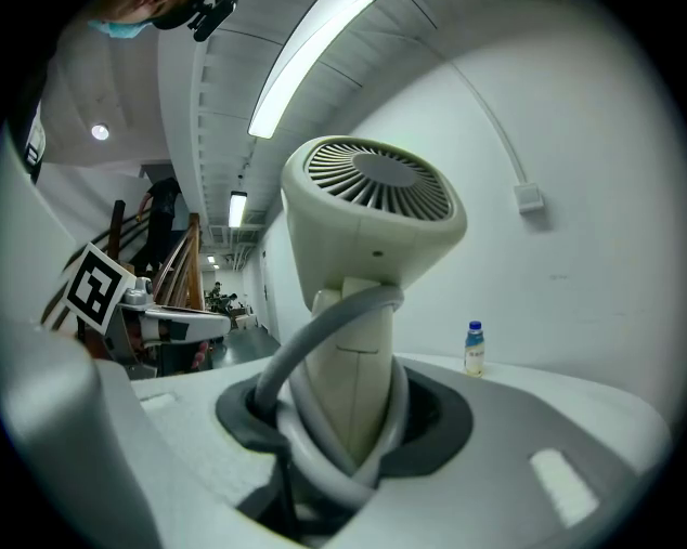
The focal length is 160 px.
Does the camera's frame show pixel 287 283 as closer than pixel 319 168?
No

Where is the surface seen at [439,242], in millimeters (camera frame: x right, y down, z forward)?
(35, -12, 54)

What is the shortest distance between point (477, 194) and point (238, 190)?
287.7 centimetres

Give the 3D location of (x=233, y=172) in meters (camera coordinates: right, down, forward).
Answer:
(-1.458, -1.346, 1.715)

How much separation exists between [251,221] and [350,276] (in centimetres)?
378.9

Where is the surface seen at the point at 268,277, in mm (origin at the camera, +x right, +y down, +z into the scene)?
(-1521, 67, 3129)

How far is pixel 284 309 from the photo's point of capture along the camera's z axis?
2.394 metres

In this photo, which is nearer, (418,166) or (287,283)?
(418,166)

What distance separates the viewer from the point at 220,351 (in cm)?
250.3

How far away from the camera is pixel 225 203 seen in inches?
92.98

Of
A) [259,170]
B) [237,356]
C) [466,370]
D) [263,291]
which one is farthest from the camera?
[263,291]

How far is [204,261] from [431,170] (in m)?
5.710

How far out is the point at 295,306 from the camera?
2.024 meters

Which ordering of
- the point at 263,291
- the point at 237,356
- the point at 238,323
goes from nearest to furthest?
the point at 237,356
the point at 263,291
the point at 238,323

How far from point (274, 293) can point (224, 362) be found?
143.6 centimetres

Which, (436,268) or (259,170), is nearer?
(436,268)

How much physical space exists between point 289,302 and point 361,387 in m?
2.264

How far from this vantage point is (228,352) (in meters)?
2.479

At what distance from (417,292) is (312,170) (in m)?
0.784

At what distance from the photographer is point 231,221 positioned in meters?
2.399

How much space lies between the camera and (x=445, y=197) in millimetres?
66

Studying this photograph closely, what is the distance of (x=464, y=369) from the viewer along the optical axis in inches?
18.77

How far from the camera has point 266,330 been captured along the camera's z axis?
12.605 ft
